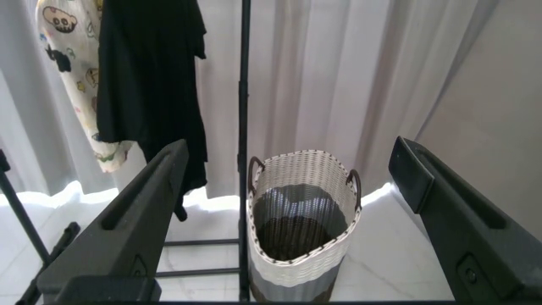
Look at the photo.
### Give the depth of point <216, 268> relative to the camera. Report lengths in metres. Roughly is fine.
Close to 1.08 metres.

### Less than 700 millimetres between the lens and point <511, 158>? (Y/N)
N

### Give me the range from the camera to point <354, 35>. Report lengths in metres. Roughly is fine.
Maybe 1.12 metres.

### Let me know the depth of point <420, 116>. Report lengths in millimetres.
Depth: 1418 millimetres.

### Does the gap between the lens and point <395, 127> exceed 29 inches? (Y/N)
Y

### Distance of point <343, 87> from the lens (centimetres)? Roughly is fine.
124 centimetres, roughly.

